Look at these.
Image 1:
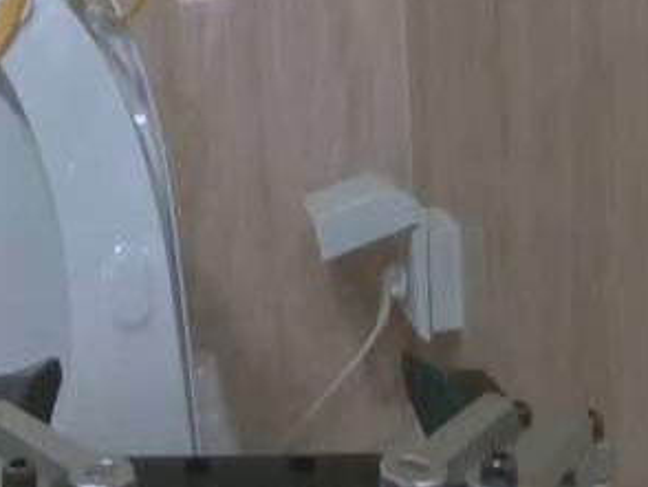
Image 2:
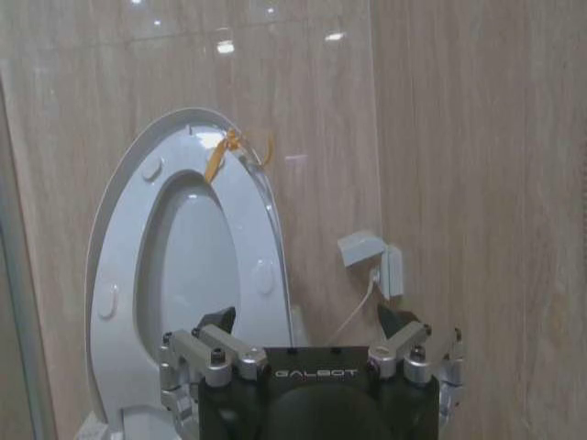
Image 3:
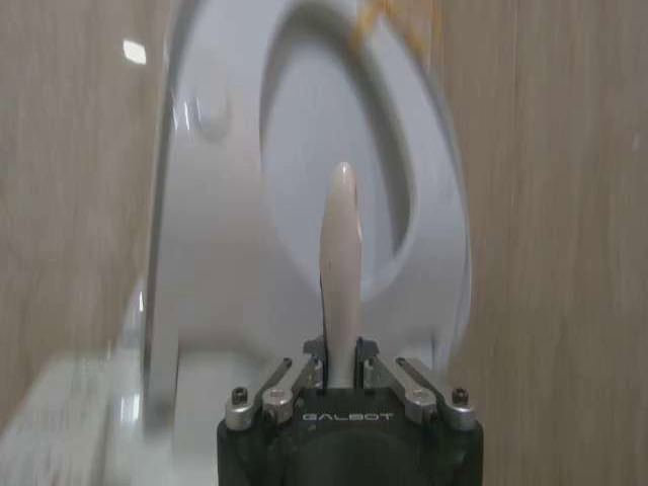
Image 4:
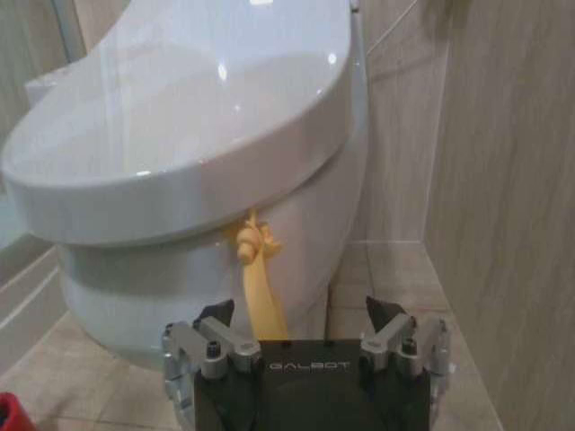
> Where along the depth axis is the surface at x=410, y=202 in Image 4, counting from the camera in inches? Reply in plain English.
33.6 inches.
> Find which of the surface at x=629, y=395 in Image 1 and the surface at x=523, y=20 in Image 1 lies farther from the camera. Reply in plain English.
The farther one is the surface at x=523, y=20 in Image 1.
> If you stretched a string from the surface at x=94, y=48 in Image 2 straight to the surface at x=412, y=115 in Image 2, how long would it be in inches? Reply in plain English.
34.7 inches
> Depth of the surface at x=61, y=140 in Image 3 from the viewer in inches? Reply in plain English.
Roughly 19.5 inches.
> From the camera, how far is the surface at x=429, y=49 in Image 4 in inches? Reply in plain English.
It's roughly 28.7 inches from the lens.
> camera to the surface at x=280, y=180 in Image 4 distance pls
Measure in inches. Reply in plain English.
The depth is 7.7 inches.
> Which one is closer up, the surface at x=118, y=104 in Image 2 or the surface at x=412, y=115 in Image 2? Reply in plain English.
The surface at x=412, y=115 in Image 2 is nearer.
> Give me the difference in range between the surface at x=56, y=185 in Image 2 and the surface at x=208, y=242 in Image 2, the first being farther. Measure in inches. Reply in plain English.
Just about 9.5 inches.
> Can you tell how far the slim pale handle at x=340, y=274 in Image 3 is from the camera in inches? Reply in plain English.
It's about 6.2 inches away.
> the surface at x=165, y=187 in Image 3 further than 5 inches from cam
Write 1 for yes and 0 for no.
1
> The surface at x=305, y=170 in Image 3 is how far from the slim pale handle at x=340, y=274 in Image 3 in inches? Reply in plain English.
Best guess: 10.8 inches.
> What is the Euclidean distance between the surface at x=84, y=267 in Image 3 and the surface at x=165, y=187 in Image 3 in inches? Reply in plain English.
13.1 inches
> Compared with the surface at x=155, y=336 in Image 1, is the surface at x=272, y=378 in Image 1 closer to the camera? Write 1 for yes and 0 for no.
0
